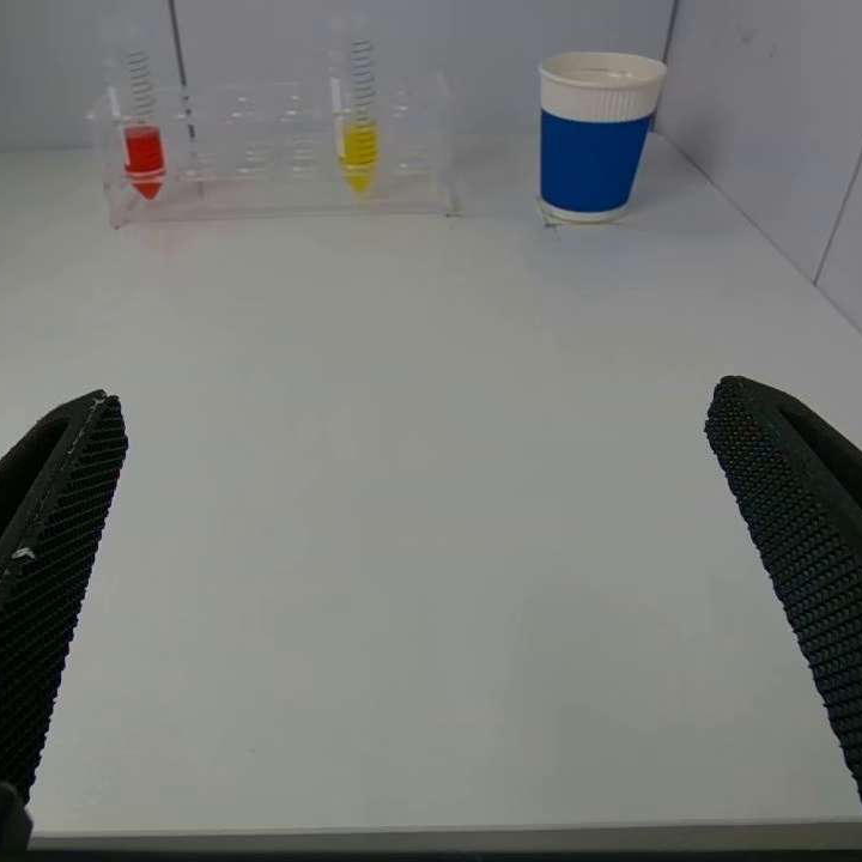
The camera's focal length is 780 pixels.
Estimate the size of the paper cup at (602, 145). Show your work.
Real size: about 10.9 cm
Endpoints: (602, 53), (602, 220)
Size in pixels = 220 - 53 = 167 px
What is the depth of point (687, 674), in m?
0.244
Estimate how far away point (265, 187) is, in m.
0.546
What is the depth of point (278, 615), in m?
0.269
